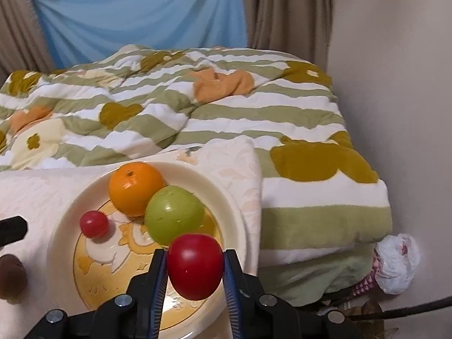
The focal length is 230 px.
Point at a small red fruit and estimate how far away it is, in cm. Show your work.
Location: (95, 224)
Opposite edges: (94, 210), (94, 239)
Apparent size = 239 − 210 = 29 px
Actual size ≈ 3.0 cm
Depth = focal length × actual size ÷ apparent size = 230 × 3.0 ÷ 29 = 23.8 cm
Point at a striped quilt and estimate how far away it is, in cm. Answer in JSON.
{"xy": [193, 112], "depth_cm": 67.8}
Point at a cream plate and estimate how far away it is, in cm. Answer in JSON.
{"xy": [62, 228], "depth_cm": 22.4}
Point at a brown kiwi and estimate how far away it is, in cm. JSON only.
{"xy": [11, 277], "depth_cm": 19.1}
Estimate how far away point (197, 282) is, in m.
0.11
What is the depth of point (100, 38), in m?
1.14
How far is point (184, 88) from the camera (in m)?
0.66
